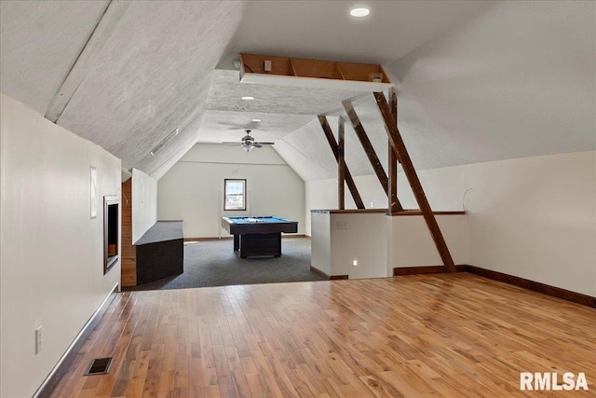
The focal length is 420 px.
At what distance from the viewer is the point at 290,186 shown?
1347cm

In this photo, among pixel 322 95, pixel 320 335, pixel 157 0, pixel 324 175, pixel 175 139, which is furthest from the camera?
pixel 324 175

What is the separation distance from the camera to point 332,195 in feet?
36.3

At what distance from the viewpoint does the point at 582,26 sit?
2945mm

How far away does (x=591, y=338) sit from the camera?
307 cm

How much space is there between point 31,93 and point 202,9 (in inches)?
49.3

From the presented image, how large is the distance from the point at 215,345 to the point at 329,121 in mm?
5784

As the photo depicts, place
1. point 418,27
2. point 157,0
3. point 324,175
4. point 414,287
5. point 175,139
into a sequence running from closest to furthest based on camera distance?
1. point 157,0
2. point 418,27
3. point 414,287
4. point 175,139
5. point 324,175

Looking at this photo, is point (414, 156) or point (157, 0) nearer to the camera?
point (157, 0)

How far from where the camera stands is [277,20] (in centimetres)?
371

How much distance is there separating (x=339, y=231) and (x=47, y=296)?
478 centimetres

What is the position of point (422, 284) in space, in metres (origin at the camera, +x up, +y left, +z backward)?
(-1.00, -1.46, -4.98)

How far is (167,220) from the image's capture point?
12.4 m

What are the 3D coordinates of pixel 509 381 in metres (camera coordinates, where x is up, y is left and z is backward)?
(-1.02, -1.19, -2.38)

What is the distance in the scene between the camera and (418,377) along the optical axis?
2.44 meters

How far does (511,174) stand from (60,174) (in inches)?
184

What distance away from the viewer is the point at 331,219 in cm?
660

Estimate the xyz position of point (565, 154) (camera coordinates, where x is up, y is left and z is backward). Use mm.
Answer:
(453, -2714, -4301)

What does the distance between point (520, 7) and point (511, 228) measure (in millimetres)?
2723

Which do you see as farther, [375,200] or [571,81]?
[375,200]

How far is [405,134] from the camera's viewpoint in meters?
6.39

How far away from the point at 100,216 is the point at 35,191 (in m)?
1.88

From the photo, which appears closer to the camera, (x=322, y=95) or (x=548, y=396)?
(x=548, y=396)
